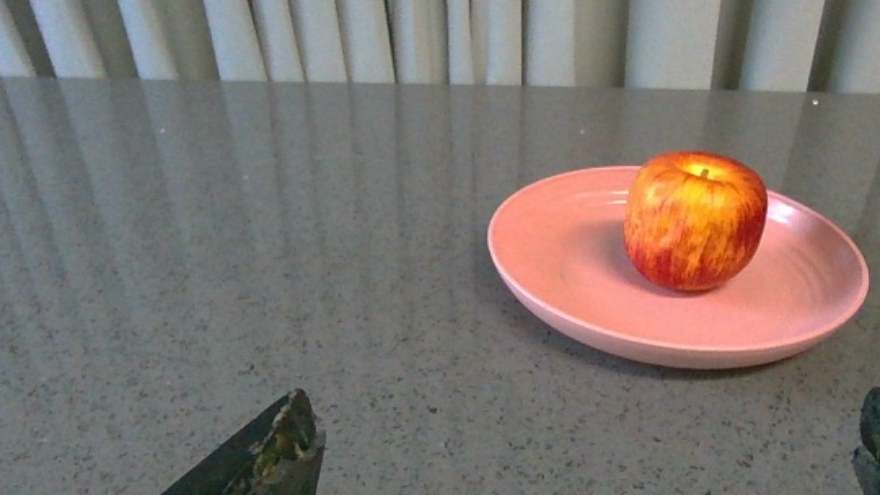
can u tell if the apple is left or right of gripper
Right
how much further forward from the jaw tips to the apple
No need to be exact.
195 millimeters
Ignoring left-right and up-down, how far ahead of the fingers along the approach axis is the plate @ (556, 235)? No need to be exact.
263 millimeters
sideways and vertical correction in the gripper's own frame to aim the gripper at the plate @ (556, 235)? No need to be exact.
Right by 14 millimeters / down by 109 millimeters
